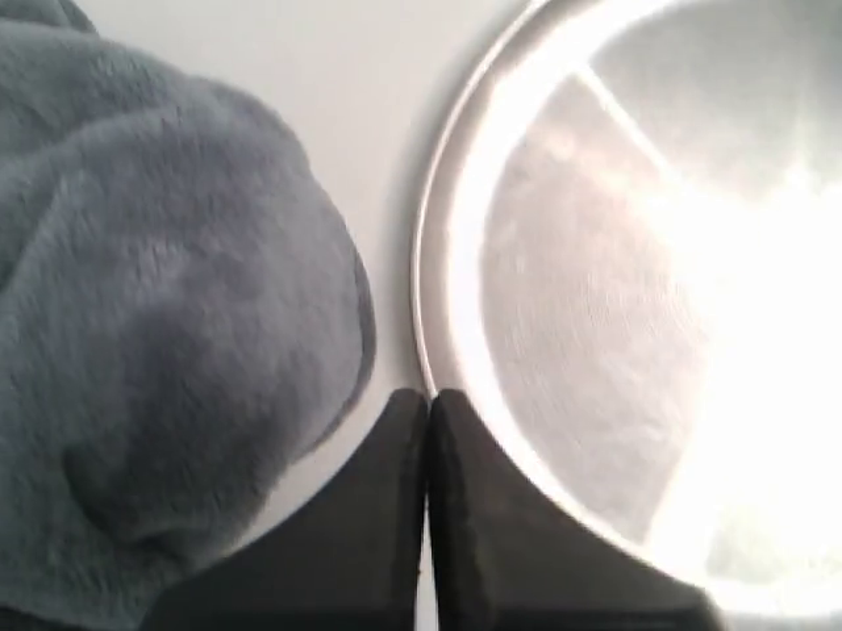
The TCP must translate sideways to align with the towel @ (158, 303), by 6.7 centimetres to the left.
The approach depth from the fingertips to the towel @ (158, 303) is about 5.2 centimetres.
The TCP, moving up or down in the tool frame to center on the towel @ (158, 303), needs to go 1.3 centimetres up.
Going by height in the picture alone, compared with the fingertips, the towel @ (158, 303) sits higher.
